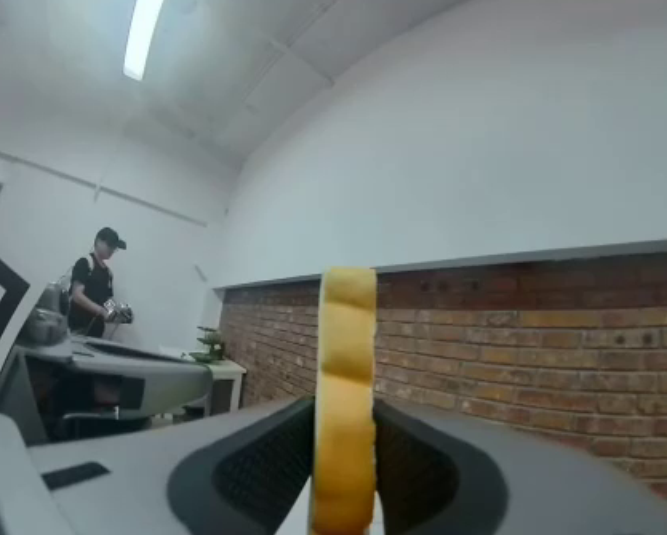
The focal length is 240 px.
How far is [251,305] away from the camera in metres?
1.938

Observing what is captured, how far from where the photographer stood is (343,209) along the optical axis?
1161mm

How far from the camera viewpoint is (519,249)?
553 millimetres

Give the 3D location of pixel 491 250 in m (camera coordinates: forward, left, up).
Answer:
(0.610, -0.449, 0.053)

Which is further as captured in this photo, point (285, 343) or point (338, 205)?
point (285, 343)

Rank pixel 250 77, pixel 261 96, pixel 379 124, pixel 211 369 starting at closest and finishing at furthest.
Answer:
pixel 379 124, pixel 211 369, pixel 250 77, pixel 261 96

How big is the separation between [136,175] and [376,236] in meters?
2.561

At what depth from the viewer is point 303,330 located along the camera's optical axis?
1.356 metres

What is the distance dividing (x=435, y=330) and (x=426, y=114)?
90.9cm

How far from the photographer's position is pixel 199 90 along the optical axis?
1.864 meters

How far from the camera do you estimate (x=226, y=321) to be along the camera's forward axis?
2278mm

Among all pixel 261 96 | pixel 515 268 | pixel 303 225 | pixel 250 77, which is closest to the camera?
pixel 515 268

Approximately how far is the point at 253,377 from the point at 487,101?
2033 mm

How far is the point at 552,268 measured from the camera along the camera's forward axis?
22.55 inches

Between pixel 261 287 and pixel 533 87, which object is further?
pixel 261 287

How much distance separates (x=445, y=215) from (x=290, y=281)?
38.71 inches

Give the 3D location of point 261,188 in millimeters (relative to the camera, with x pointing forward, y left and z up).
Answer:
(2110, 648, 713)

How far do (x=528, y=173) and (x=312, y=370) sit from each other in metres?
1.244

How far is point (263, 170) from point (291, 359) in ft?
5.809

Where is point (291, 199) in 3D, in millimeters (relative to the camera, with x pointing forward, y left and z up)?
(1596, 279, 455)

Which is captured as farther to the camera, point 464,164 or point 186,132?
point 186,132

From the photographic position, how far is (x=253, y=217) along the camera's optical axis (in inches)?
80.49

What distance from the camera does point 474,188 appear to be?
69.3 centimetres
